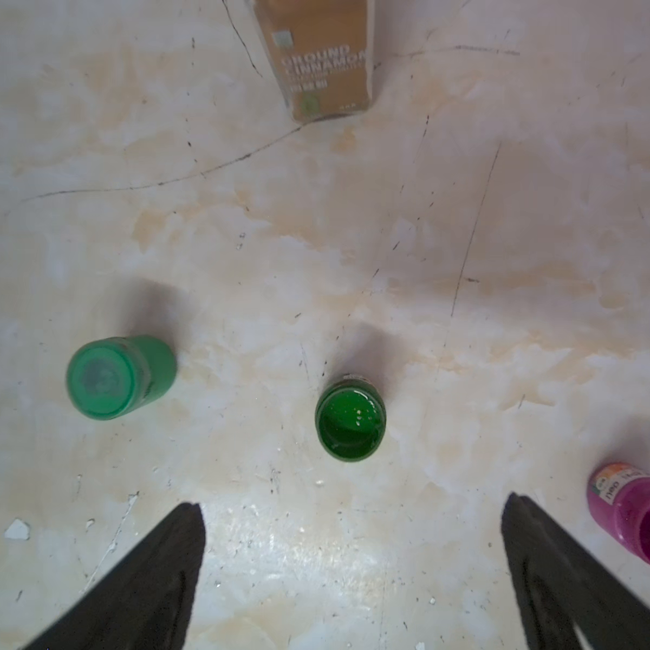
### Gripper pointing at the green paint jar at pixel (123, 369) with under 0.04 m of offset from its axis?
No.

### How far to the side of the end effector does the pink jar at pixel (640, 511) lie? In metres, please. Answer in a sentence.
The lateral move that lines the hand up with the pink jar at pixel (640, 511) is 0.123 m to the right.

### How far forward of the tool tip is the pink jar at pixel (640, 511), along the tool axis? In metres, please. Answer in a sentence.
Depth-wise, along the approach, the pink jar at pixel (640, 511) lies in front of the fingers by 0.042 m.

